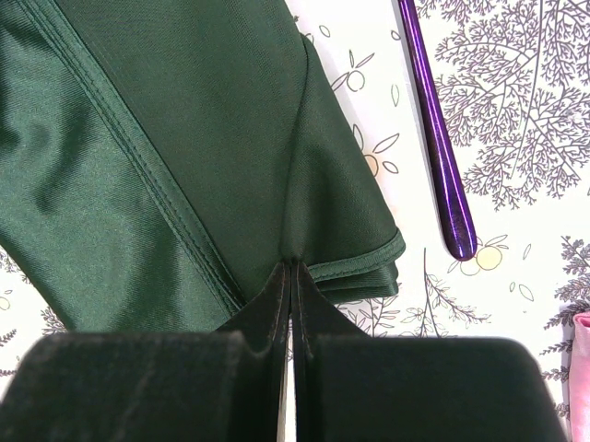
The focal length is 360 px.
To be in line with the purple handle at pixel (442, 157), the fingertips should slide 2.2 inches to the right.
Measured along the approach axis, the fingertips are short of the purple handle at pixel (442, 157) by 0.9 inches.
